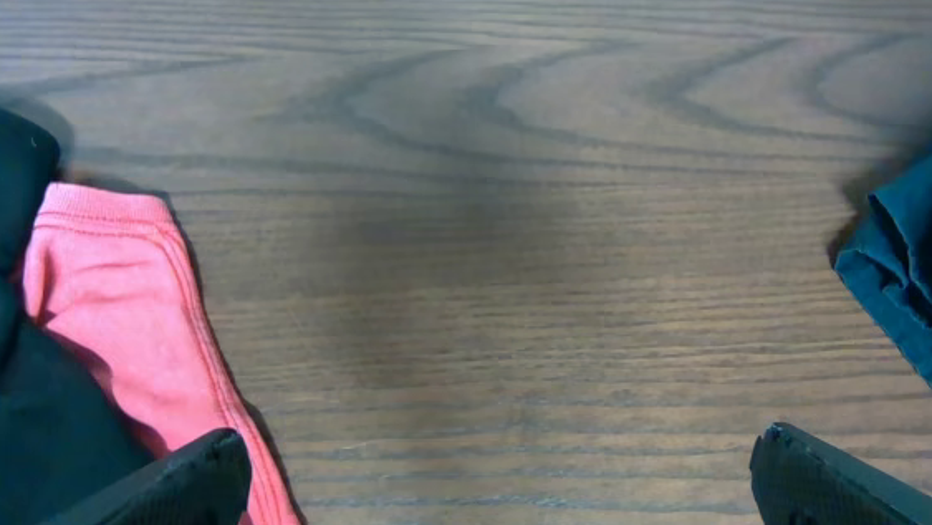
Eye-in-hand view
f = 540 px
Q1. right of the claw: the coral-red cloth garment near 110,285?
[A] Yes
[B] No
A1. [B]

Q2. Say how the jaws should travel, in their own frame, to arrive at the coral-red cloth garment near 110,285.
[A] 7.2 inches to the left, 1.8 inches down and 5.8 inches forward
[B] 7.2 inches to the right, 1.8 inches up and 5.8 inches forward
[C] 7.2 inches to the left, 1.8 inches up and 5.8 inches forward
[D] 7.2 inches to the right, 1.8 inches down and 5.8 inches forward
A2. [A]

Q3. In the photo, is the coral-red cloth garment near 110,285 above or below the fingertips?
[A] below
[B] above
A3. [B]

